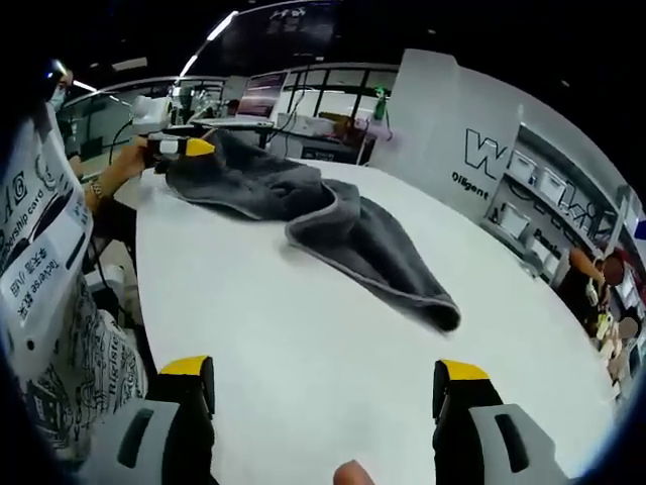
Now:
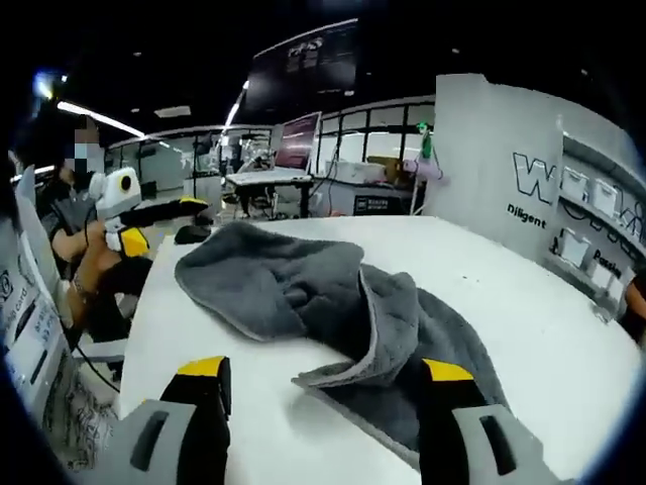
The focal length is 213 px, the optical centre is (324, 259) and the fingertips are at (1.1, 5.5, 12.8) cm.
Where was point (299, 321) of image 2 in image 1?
[282, 205]
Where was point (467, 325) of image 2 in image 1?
[394, 219]
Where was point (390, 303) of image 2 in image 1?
[342, 194]
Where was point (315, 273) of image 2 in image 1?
[290, 178]
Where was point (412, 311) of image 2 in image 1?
[356, 198]
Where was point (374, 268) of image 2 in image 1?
[330, 179]
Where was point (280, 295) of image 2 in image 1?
[267, 189]
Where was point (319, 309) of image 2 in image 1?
[296, 197]
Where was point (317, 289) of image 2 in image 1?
[294, 185]
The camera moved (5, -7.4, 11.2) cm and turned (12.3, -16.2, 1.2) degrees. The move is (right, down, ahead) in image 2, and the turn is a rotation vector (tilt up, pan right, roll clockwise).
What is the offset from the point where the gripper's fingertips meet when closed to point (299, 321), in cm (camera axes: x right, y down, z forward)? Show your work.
Match in image 1: (282, 205)
Lens distortion: too large to triangulate
Depth ≈ 20.8 cm
Right of the camera ≈ -2.5 cm
Down from the camera ≈ 6.3 cm
From the fingertips = (right, down, depth) − fingertips = (-2.5, 6.3, 20.8) − (1.1, 5.5, 12.8) = (-3.6, 0.8, 8.0) cm
Would the fingertips close on that exact spot? no
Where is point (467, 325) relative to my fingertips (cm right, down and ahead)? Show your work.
Match in image 1: (394, 219)
Lens distortion: too large to triangulate
Depth ≈ 17.6 cm
Right of the camera ≈ 14.8 cm
Down from the camera ≈ 6.9 cm
From the fingertips = (right, down, depth) − fingertips = (14.8, 6.9, 17.6) − (1.1, 5.5, 12.8) = (13.7, 1.4, 4.8) cm
Would the fingertips close on that exact spot? no
